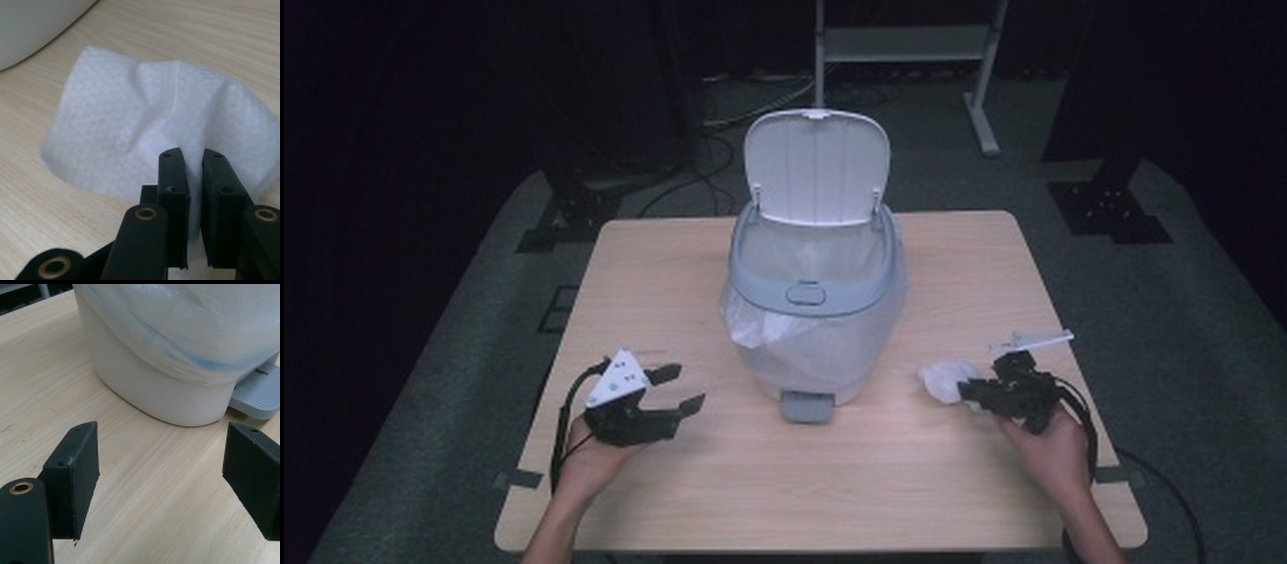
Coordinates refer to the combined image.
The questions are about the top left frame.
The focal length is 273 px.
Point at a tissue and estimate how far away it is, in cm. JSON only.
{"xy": [160, 135], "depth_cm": 11.0}
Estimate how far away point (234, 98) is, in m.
0.113
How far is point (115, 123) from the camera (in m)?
0.115
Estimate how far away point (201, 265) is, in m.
0.089
